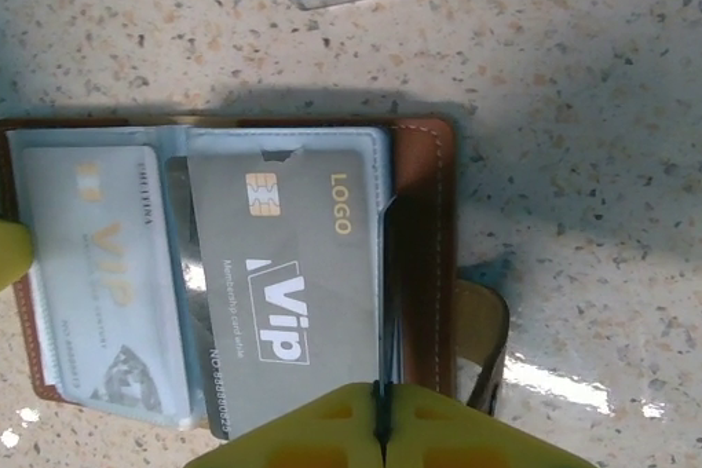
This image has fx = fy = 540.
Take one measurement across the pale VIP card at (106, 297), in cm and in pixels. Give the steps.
Physical size ≈ 8.8 cm
Endpoints: (87, 147), (122, 413)
Apparent size = √((122 - 87)² + (413 - 147)²) = 268 px
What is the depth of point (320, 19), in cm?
13.7
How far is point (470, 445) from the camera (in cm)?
7.0
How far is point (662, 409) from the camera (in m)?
0.131
